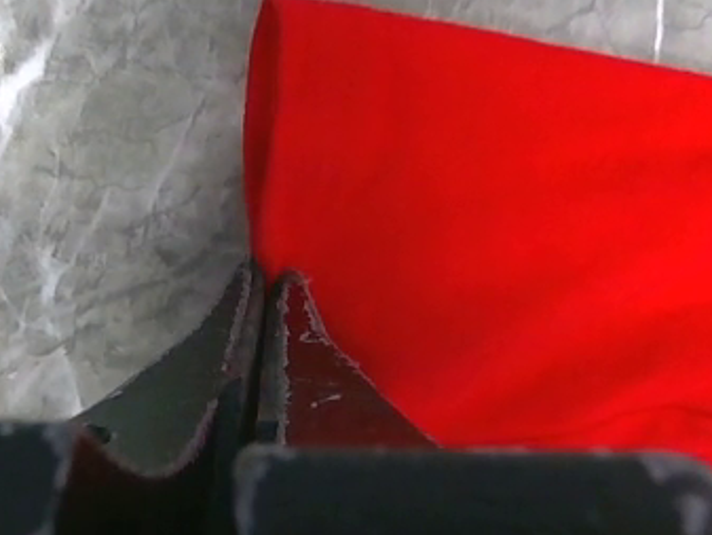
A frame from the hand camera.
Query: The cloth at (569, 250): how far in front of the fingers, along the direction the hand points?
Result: Around 2.2 cm to go.
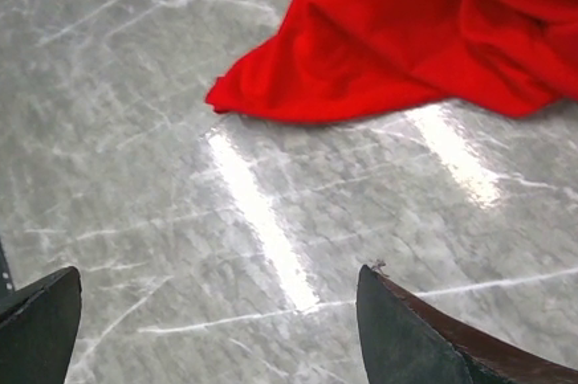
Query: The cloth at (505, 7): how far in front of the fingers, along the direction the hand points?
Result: Around 17.3 cm to go.
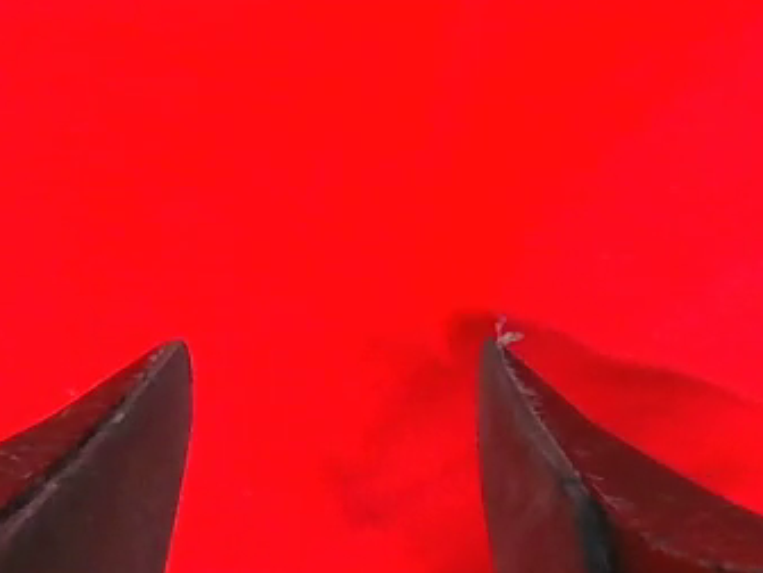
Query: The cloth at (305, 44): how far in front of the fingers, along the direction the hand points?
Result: Around 6.3 cm to go.
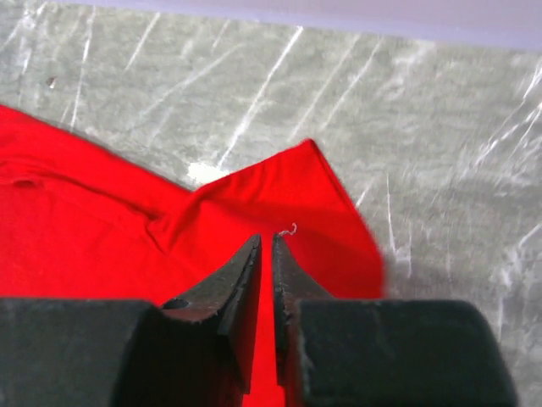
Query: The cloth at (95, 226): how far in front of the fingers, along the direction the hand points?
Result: Around 10.2 cm to go.
